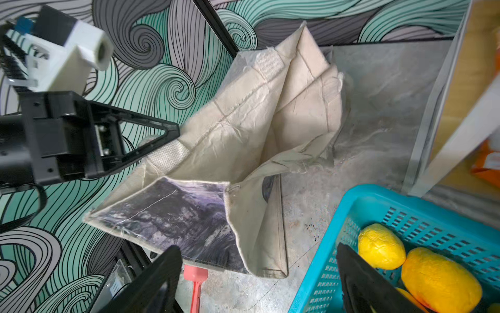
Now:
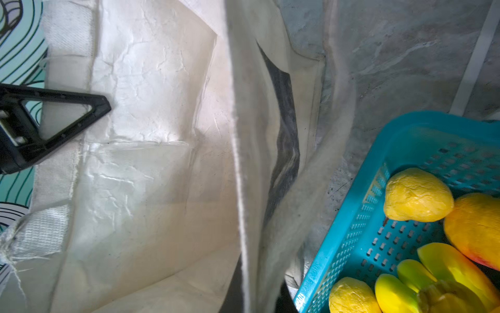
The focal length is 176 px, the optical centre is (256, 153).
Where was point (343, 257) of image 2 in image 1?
[323, 297]
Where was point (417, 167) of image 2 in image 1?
[379, 223]
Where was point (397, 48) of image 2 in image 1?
[365, 129]
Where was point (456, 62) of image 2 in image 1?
[406, 145]
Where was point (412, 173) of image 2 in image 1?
[374, 228]
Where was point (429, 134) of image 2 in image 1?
[377, 200]
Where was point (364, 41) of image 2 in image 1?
[342, 122]
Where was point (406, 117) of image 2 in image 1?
[360, 187]
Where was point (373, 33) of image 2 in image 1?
[348, 117]
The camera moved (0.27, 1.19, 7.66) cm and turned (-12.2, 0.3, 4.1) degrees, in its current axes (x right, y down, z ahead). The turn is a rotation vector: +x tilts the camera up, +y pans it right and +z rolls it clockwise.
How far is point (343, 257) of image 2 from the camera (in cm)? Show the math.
Match in image 1: (323, 297)
Lens distortion: small, but non-square pixels can throw off triangulation
Depth ≈ 20.6 cm
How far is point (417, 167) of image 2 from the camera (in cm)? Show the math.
Match in image 1: (379, 223)
Lens distortion: small
Without the rotation = (379, 223) rotated by (12.2, -0.3, -4.1) degrees = (374, 174)
Parallax in x = 374 - 417 = -43 px
Pixels from centre = 374 - 256 = 118 px
Depth = (focal length * move right - pixels from centre * move ahead) / parallax = (176 * 0.27 - 118 * 7.66) / (-43) = (47.52 - 903.88) / (-43) = -856.36 / (-43) = 19.9 cm
